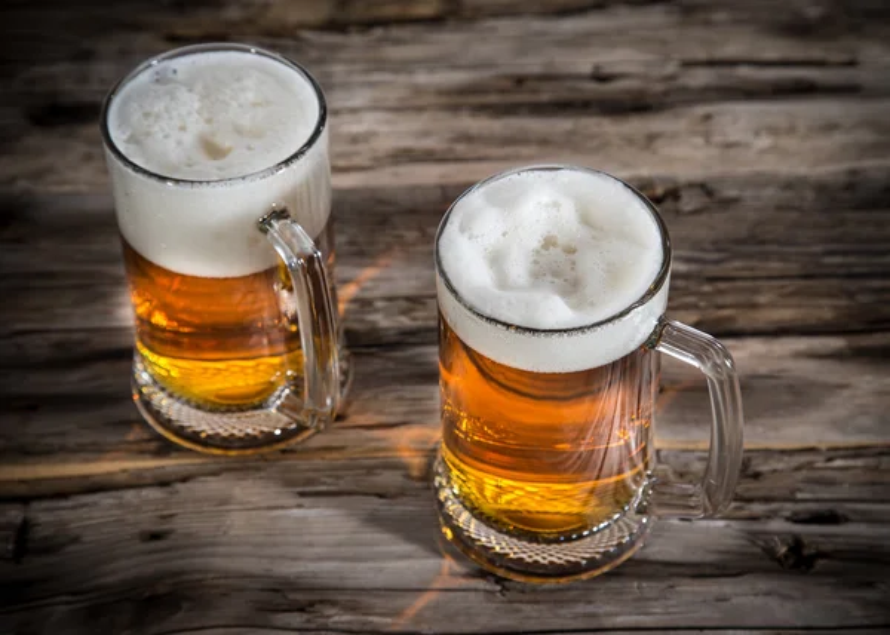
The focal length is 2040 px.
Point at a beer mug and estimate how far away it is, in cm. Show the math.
Pixel: (562, 377)
Endpoints: (551, 166), (577, 576)
Size in pixels = sqrt((577 - 551)^2 + (576 - 166)^2) = 411 px
Actual size ≈ 14.6 cm
Distance = focal length * actual size / size in pixels = 2040 * 14.6 / 411 = 72.5 cm
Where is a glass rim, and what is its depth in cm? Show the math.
Pixel: (565, 330)
Endpoints: (435, 247), (669, 258)
Size in pixels = sqrt((669 - 435)^2 + (258 - 247)^2) = 234 px
Actual size ≈ 8.0 cm
Distance = focal length * actual size / size in pixels = 2040 * 8.0 / 234 = 69.7 cm
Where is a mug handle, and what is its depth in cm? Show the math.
Pixel: (309, 316)
Endpoints: (284, 208), (330, 420)
Size in pixels = sqrt((330 - 284)^2 + (420 - 208)^2) = 217 px
Actual size ≈ 8.2 cm
Distance = focal length * actual size / size in pixels = 2040 * 8.2 / 217 = 77.1 cm
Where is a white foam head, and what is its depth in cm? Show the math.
Pixel: (552, 270)
Endpoints: (439, 261), (665, 276)
Size in pixels = sqrt((665 - 439)^2 + (276 - 261)^2) = 226 px
Actual size ≈ 7.9 cm
Distance = focal length * actual size / size in pixels = 2040 * 7.9 / 226 = 71.3 cm
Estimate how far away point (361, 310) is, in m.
0.880
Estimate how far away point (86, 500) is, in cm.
80.3
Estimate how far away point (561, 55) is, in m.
1.013
